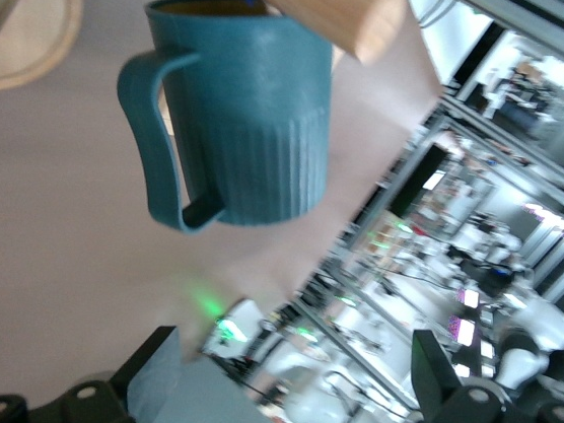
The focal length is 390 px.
Q1. Which direction, left or right, aligns the end effector with the handle at pixel column 141, row 76?
A1. Left.

Q2. What vertical offset, in the gripper frame, lies between the handle at pixel column 141, row 76 and the gripper's approach axis?
A2. Up by 10.9 cm.

Q3. how much distance between gripper fingers and the teal cup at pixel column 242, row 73
A3. Approx. 11.5 cm.

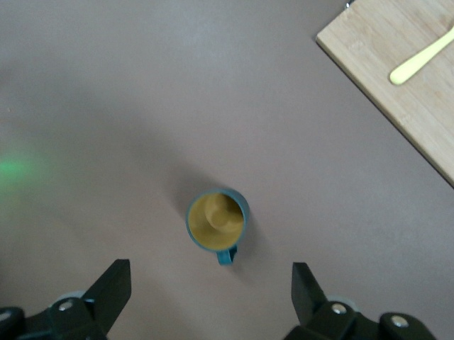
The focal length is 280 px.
Q4. Which direction, left or right, aligns the end effector with the handle at pixel column 402, row 72?
A4. Right.

Q5. What vertical offset, in the gripper frame, lies between the handle at pixel column 402, row 72 and the gripper's approach axis?
A5. Up by 18.8 cm.

Q6. how much distance between gripper fingers and the cup
A6. Approx. 29.7 cm.

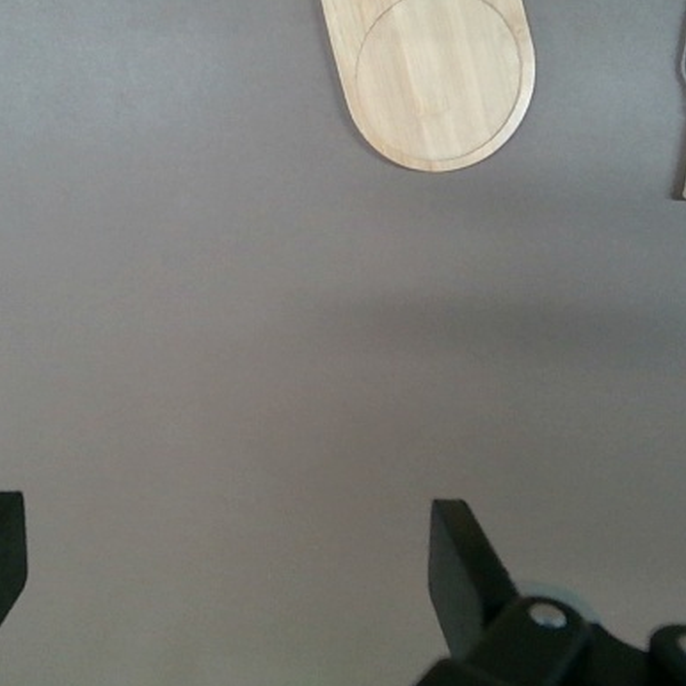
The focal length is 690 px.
Q7. Which direction, left or right, aligns the end effector with the board at pixel column 434, row 54?
A7. Right.

Q8. What vertical offset, in the gripper frame, lies between the board at pixel column 434, row 54 and the gripper's approach axis?
A8. Up by 19.1 cm.

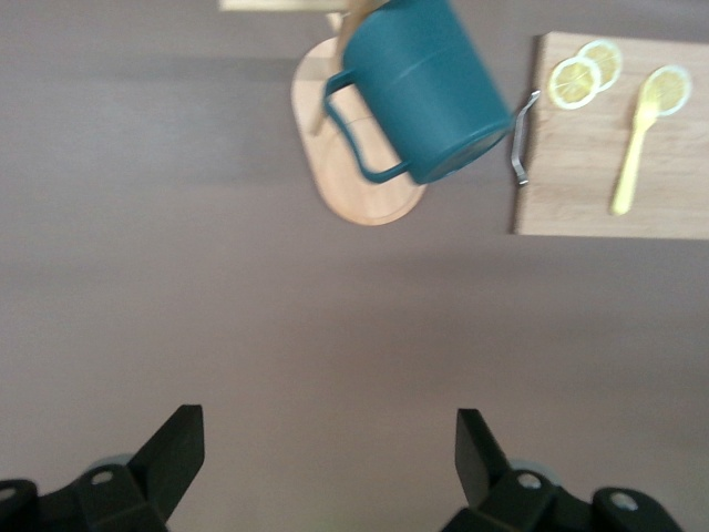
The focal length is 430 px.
Q9. Which direction, left or right, aligns the end effector with the teal cup?
A9. Right.

Q10. What vertical offset, in the gripper frame, lies between the teal cup and the gripper's approach axis?
A10. Up by 17.4 cm.

